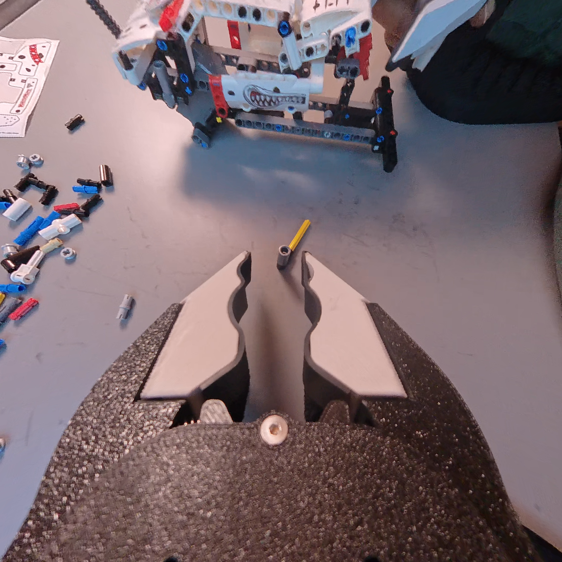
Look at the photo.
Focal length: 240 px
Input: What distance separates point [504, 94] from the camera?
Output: 23.0 centimetres
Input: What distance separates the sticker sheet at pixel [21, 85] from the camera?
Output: 21.5 centimetres
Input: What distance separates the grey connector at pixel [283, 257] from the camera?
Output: 16.2 centimetres
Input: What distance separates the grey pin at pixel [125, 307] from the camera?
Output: 15.1 centimetres
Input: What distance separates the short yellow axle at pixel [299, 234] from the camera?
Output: 17.7 centimetres
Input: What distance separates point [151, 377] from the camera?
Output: 6.7 centimetres
